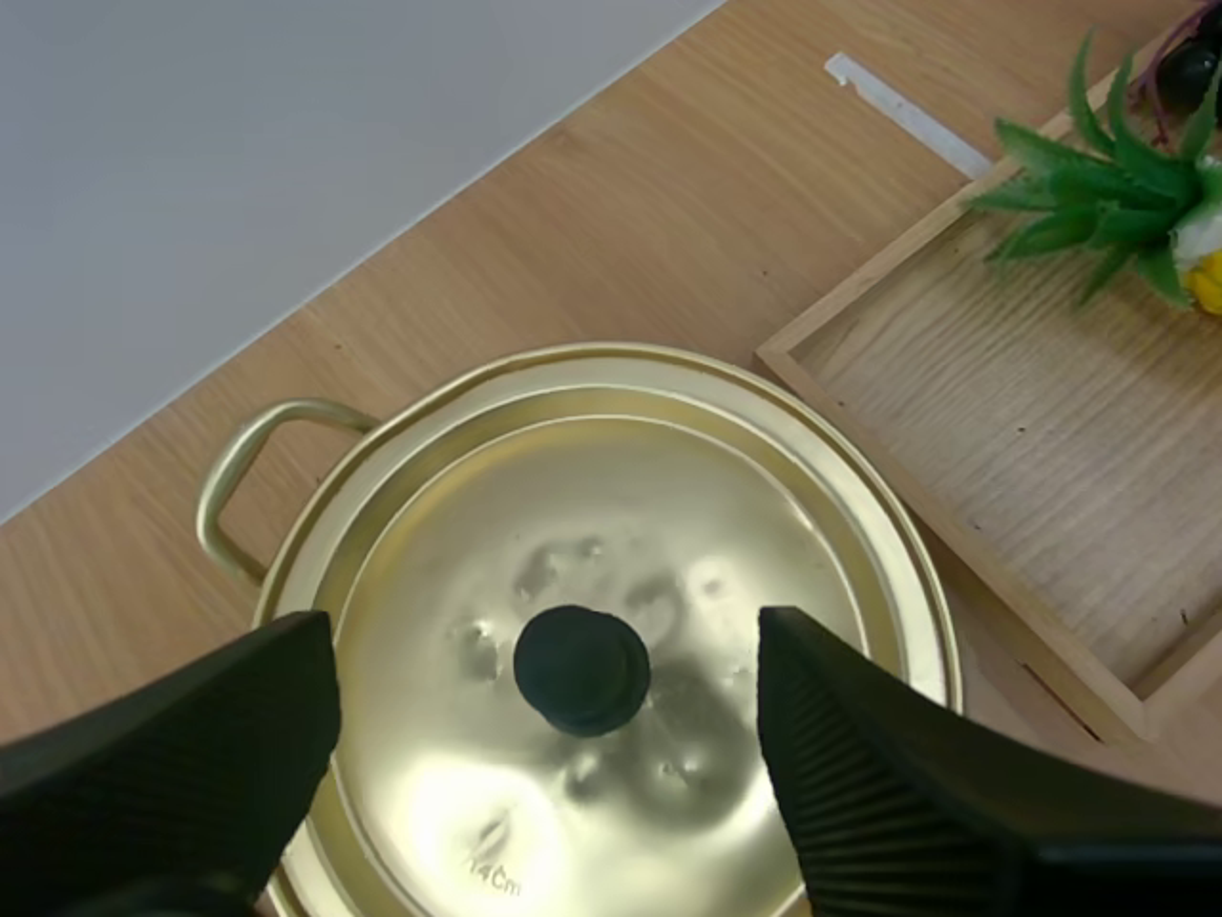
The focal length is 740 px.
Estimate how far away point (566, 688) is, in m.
0.150
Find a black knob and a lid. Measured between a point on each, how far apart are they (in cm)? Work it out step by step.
Black knob: at (579, 660), depth ≈ 15.1 cm
Lid: at (545, 558), depth ≈ 18.5 cm
Gap in the image plane ≈ 1.9 cm
Depth gap = 18.5 - 15.1 = 3.4 cm
Distance = √(gap in the image plane² + depth gap²) = √(1.9² + 3.4²) = 3.9 cm
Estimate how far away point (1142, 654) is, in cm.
22.1
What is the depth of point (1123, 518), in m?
0.235
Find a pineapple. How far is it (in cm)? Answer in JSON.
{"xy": [1131, 201], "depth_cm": 22.2}
